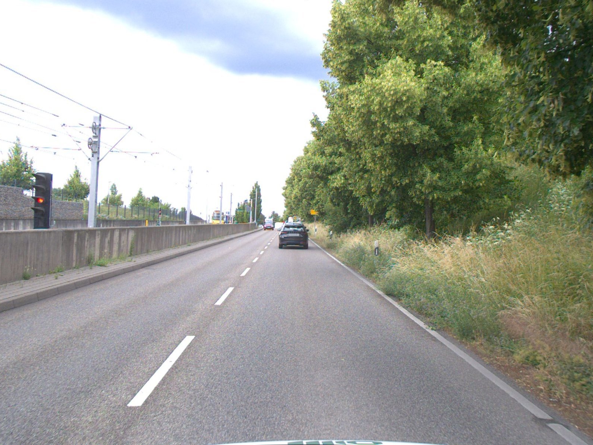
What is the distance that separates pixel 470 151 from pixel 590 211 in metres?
9.65

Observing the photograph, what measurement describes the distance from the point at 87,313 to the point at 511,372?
6.89 metres

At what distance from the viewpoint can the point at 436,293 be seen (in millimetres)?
10256

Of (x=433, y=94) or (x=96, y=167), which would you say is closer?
(x=433, y=94)

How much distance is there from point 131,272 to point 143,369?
12.3 metres

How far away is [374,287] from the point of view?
14206mm

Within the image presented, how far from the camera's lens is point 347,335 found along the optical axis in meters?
8.34

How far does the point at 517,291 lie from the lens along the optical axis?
8429mm

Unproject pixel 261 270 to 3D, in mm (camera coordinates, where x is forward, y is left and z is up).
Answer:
(19398, 1151, -1467)

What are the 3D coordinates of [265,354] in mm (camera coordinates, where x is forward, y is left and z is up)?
(6947, 364, -1454)

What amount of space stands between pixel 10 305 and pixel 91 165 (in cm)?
2284

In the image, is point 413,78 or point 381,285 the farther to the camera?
point 413,78

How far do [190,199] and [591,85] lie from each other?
58874mm

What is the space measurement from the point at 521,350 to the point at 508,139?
2.53 meters

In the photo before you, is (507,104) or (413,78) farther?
(413,78)

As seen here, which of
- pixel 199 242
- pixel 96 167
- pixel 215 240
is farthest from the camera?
pixel 215 240

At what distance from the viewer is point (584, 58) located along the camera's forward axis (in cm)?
517

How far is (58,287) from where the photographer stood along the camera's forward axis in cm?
1258

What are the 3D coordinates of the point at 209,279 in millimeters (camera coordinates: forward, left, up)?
(15875, 2289, -1447)

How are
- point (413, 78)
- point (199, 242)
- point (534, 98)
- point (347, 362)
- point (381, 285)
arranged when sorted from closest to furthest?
point (534, 98)
point (347, 362)
point (381, 285)
point (413, 78)
point (199, 242)

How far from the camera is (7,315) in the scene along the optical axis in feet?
32.5

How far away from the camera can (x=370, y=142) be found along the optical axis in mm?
17218

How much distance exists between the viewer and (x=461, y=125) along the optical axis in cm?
1701
